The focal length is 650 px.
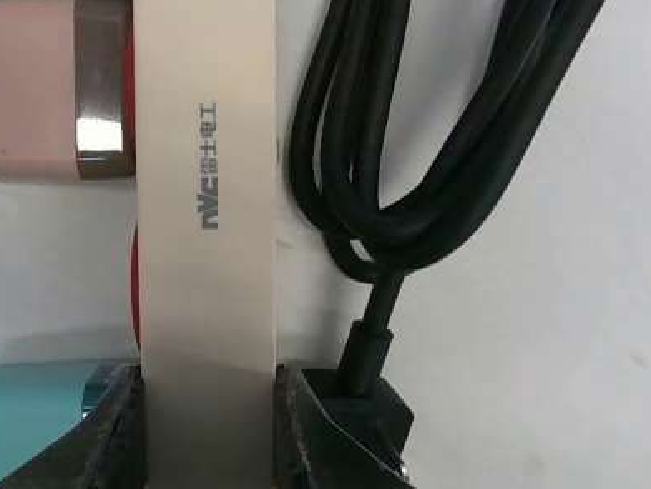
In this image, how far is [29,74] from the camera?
141 mm

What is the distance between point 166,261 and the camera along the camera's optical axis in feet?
0.417

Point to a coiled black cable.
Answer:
[507, 100]

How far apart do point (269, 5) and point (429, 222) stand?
0.071 metres

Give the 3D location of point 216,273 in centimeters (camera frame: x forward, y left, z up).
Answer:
(12.9, 2.2, -0.6)

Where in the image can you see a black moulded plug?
[369,383]

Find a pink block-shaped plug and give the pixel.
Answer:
(20, 88)

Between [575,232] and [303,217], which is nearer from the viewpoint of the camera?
[303,217]

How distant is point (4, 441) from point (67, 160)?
6.9cm

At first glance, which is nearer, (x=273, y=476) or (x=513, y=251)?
(x=273, y=476)

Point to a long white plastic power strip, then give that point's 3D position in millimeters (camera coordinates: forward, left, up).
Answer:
(206, 113), at (125, 23, 25)

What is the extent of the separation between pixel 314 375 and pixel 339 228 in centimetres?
4.2

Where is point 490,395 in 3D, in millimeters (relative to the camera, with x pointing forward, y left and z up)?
(210, -52, -48)

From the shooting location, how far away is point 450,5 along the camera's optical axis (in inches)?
7.62

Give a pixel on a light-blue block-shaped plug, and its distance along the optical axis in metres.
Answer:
(29,421), 0.146 metres

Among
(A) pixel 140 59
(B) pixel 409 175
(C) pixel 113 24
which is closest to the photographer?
(A) pixel 140 59

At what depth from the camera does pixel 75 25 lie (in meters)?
0.142

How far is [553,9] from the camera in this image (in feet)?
0.589

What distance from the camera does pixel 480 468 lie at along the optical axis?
21.1cm

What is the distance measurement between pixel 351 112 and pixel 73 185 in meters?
0.077

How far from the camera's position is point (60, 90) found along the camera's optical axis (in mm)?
142

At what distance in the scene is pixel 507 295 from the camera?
0.208 meters
